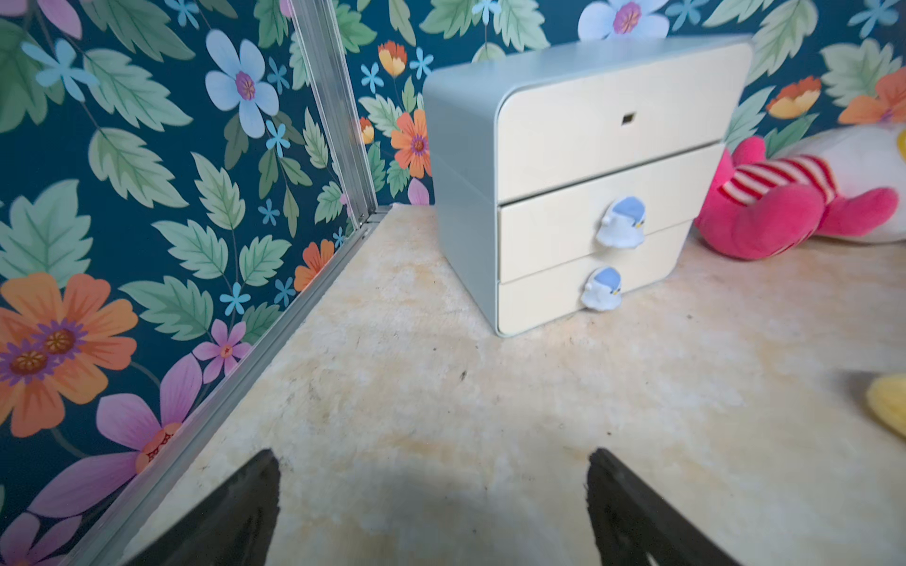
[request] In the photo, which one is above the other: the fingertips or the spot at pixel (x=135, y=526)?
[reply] the fingertips
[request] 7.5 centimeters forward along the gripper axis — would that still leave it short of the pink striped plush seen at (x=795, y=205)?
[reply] yes
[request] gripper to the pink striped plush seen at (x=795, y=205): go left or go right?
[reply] right
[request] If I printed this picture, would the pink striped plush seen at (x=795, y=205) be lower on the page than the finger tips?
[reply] no
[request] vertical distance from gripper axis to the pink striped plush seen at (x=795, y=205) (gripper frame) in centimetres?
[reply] 2.9 centimeters up
